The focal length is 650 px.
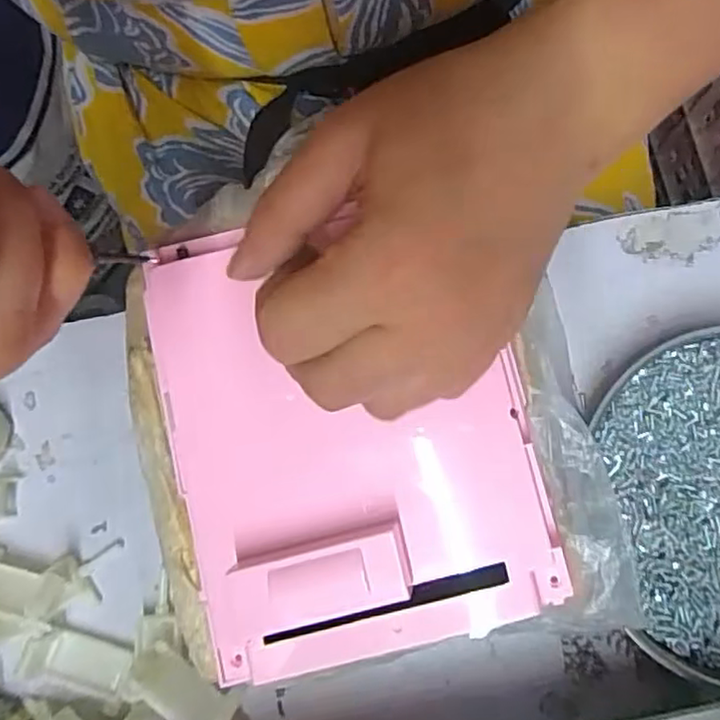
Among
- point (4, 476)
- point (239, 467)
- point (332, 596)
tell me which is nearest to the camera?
point (332, 596)

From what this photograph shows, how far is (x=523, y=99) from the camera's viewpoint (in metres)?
0.170

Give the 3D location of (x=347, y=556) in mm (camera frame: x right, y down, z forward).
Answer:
(-2, 62, 222)

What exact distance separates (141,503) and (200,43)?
0.206 metres

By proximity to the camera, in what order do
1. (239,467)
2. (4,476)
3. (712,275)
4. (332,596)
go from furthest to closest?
(4,476)
(712,275)
(239,467)
(332,596)

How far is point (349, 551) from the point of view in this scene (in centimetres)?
22.3

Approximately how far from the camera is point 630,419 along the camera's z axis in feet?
0.866

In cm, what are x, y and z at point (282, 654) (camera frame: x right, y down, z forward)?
(-2.4, 9.7, 23.9)

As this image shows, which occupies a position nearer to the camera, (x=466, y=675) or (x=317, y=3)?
(x=317, y=3)

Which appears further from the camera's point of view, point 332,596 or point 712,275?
point 712,275

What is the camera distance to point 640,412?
0.264 metres

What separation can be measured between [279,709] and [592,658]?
13.0 centimetres

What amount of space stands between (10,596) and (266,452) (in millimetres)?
129

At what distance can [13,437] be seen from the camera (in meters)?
0.313

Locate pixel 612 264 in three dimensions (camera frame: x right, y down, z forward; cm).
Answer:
(11.6, -4.4, 27.9)

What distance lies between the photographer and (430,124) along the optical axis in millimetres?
167

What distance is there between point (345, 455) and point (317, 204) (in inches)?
3.72

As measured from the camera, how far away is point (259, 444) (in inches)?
9.71

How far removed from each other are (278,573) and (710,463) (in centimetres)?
17.7

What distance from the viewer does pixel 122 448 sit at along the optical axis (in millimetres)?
307

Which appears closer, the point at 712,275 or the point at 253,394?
the point at 253,394

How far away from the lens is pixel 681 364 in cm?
25.9

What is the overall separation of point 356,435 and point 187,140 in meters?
0.228
